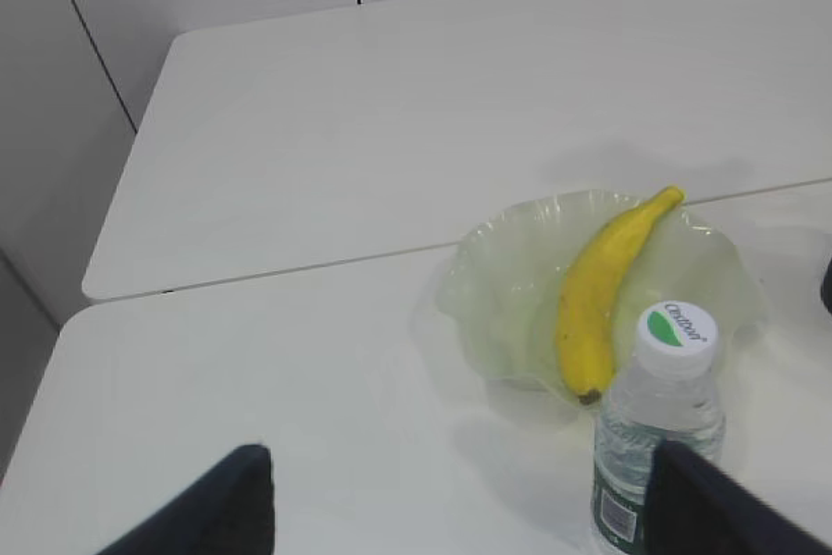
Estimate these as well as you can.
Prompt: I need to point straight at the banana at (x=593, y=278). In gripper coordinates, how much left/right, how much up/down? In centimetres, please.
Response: 10.4 cm to the right, 8.4 cm down.

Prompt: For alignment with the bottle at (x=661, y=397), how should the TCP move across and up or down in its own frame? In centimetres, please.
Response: 8.9 cm to the right, 6.7 cm down.

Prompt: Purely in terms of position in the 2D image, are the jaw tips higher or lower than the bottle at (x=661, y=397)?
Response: Lower.

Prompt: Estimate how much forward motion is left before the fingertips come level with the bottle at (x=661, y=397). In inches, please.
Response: 6.3 in.

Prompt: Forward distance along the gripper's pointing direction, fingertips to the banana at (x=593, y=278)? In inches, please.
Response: 14.8 in.

